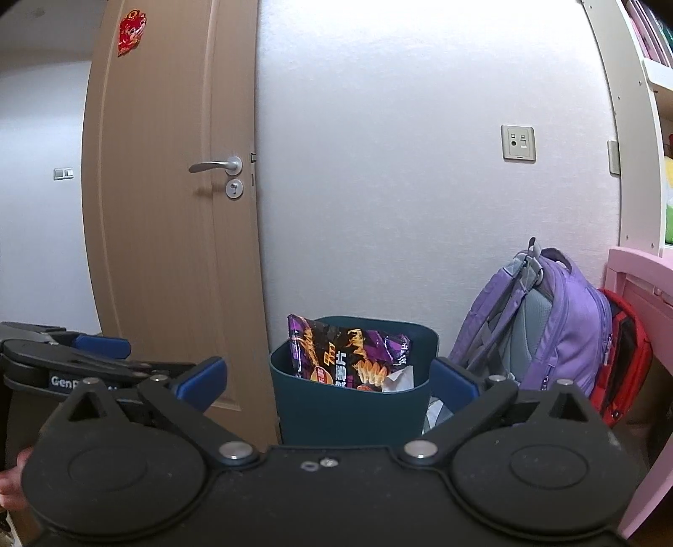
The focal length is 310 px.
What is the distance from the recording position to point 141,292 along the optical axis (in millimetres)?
937

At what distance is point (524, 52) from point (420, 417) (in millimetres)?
832

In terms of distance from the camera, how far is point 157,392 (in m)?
0.076

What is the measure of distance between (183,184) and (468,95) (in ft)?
2.661

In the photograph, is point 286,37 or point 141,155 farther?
point 141,155

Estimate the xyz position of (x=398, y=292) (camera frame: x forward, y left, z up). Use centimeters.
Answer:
(80.0, -17.5, -2.2)

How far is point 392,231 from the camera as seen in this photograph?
2.514ft

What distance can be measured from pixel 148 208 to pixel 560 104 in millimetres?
1196

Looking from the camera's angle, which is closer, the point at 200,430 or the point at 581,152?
the point at 200,430

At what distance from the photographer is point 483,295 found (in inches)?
23.65

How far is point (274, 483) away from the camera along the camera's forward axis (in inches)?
1.86

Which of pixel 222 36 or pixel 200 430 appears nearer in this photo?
pixel 200 430

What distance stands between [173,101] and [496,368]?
1082mm

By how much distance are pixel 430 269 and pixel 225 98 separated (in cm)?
73.0

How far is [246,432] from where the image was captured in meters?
1.023

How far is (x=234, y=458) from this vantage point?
0.172 ft

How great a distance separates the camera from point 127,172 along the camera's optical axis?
0.829m

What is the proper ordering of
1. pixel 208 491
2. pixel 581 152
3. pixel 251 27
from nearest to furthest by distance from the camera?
pixel 208 491
pixel 581 152
pixel 251 27

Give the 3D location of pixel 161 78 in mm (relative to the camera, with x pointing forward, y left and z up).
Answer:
(726, 541, 656)

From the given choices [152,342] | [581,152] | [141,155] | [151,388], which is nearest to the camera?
[151,388]

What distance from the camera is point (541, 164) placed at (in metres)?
0.570

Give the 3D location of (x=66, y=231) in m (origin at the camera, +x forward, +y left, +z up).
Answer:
(1.332, 1.563, 0.312)

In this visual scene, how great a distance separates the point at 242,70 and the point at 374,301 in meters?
0.758
